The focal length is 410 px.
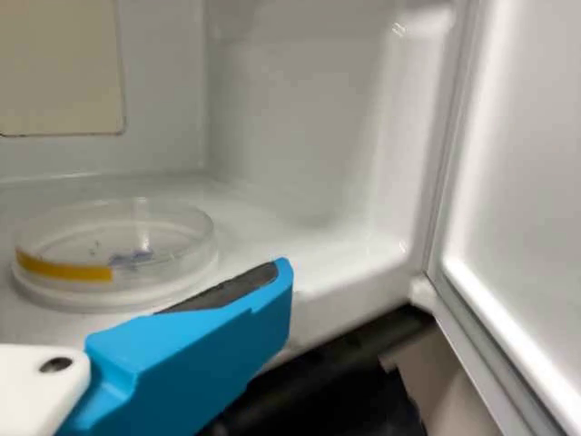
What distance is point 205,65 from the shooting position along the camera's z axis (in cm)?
35.6

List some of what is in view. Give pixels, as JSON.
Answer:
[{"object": "glossy white incubator", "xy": [300, 119]}, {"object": "petri dish", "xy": [141, 257]}]

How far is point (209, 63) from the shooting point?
1.166ft
